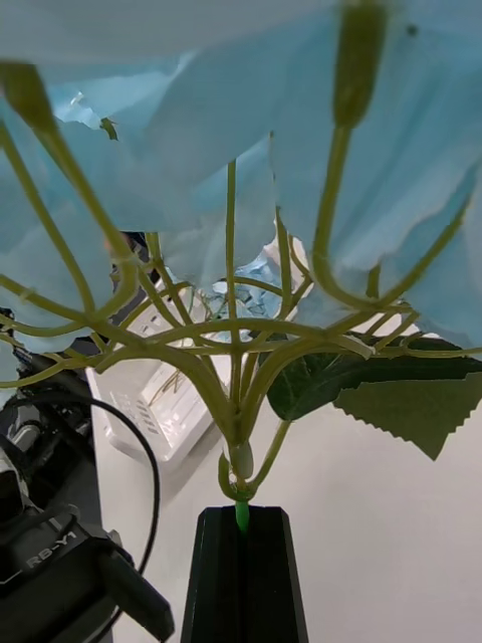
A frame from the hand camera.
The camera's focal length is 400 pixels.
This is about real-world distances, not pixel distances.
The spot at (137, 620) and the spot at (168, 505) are 368 mm apart.
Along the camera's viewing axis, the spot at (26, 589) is 217 mm out.
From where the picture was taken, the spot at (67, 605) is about 229 mm away.
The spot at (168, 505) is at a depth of 580 mm.
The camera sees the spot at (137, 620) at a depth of 227 mm.
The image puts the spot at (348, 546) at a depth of 380 mm.
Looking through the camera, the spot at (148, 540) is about 562 mm away.
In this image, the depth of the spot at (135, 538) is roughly 589 mm.
